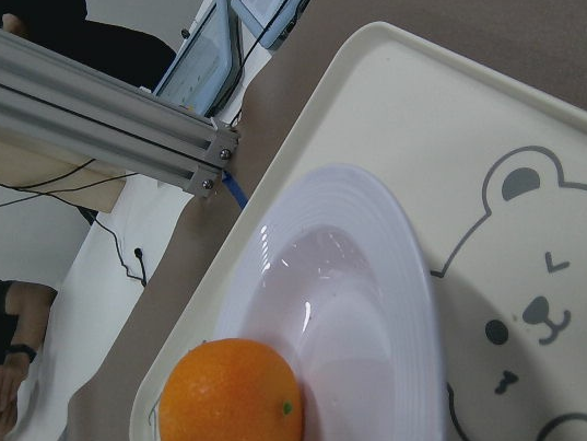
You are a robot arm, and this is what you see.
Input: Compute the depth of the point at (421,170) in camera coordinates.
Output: 10.2 inches
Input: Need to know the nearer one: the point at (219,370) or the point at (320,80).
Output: The point at (219,370)
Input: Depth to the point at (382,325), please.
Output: 9.2 inches
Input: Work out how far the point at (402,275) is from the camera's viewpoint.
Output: 6.2 inches
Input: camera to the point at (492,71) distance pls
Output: 9.1 inches
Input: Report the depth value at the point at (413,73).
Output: 11.3 inches
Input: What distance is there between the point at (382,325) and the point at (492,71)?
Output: 5.1 inches
